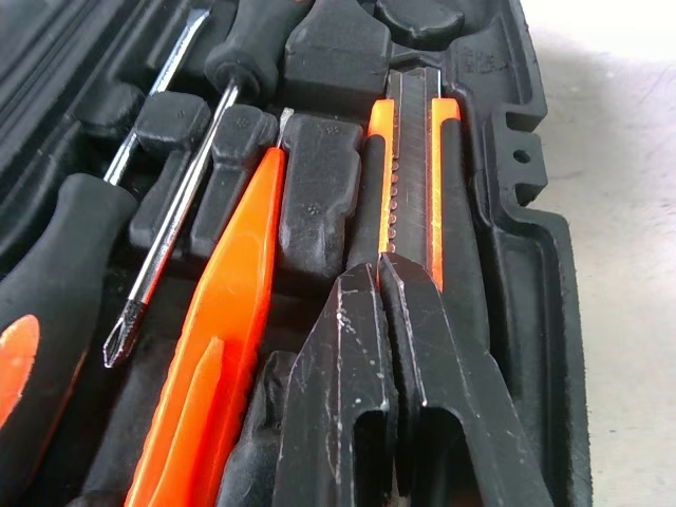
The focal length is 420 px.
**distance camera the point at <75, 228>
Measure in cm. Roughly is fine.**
~10 cm

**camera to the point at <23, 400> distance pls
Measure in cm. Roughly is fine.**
~8 cm

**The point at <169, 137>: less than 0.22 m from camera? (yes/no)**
Yes

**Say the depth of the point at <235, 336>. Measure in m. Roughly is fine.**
~0.09 m

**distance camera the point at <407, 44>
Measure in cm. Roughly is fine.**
~15 cm

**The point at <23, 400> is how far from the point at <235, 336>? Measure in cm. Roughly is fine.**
~4 cm

